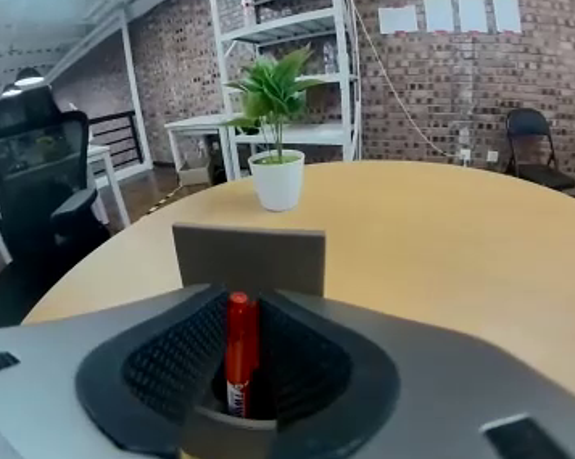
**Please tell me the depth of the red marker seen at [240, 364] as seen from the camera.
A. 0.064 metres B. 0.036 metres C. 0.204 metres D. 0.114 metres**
D. 0.114 metres

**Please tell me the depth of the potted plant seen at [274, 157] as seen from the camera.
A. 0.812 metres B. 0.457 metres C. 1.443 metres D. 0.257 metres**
B. 0.457 metres

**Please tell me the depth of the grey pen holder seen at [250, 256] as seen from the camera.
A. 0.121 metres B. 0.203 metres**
A. 0.121 metres

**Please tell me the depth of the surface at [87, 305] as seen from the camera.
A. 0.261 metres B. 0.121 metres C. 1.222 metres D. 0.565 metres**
A. 0.261 metres

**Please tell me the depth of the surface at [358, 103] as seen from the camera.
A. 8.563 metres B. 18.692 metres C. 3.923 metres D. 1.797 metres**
D. 1.797 metres

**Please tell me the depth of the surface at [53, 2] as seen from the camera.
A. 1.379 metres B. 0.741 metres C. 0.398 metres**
A. 1.379 metres

